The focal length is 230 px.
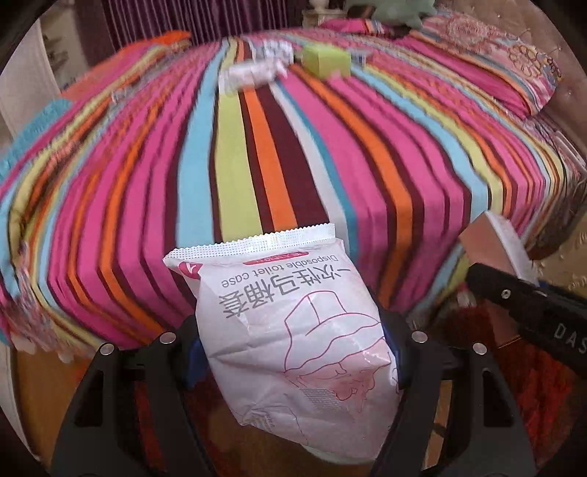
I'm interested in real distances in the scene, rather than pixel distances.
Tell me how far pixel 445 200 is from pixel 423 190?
0.082ft

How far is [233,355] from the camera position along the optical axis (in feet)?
0.24

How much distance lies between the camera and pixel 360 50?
13.32 inches

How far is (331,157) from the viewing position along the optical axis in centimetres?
18.5

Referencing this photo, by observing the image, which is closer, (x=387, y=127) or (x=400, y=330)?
(x=400, y=330)

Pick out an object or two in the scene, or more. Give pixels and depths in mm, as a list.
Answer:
- green box (326,59): 260 mm
- white wrapper (253,73): 260 mm
- striped bed (257,146): 196 mm

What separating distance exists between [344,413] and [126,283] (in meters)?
0.20

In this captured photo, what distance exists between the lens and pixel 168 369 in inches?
2.20

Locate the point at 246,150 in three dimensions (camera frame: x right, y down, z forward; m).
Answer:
(-0.043, -0.081, 0.195)

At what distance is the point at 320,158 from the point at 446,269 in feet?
0.71

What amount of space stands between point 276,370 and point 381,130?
228mm

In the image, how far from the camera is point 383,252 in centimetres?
18.1

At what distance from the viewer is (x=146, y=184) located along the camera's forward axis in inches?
7.43

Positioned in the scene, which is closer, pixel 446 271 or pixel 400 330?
pixel 400 330

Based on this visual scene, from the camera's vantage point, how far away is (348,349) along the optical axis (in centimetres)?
6.6

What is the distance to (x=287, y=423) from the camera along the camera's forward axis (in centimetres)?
6.7

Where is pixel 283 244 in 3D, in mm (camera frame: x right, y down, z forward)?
(-5, 3, 112)

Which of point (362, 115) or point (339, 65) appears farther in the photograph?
point (339, 65)
